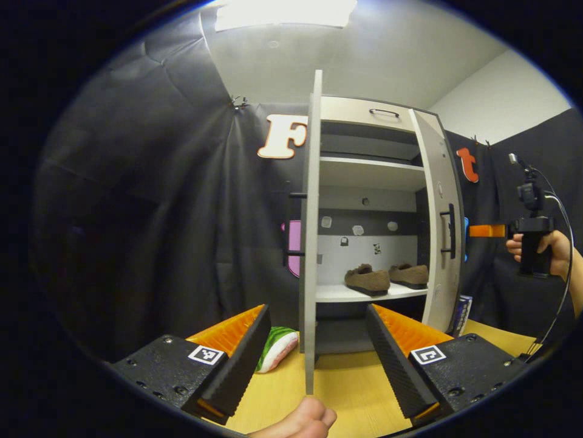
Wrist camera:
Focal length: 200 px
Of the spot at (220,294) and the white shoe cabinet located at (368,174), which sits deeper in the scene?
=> spot at (220,294)
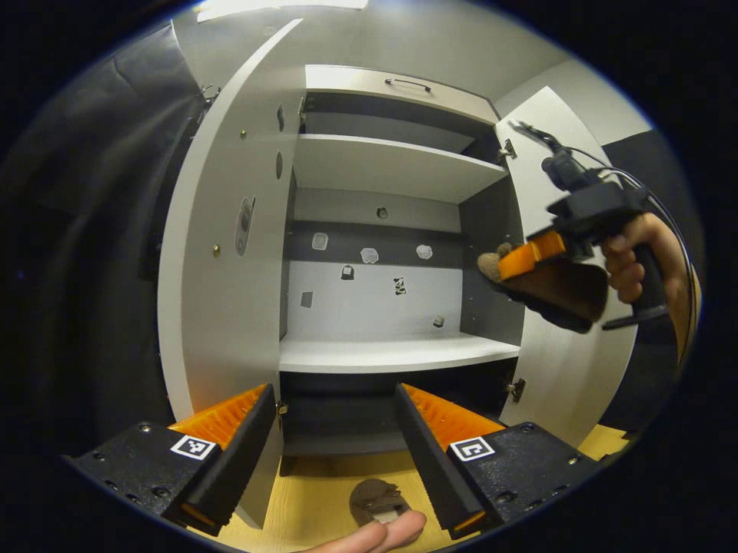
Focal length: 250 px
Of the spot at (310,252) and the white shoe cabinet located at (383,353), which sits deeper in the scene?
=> spot at (310,252)
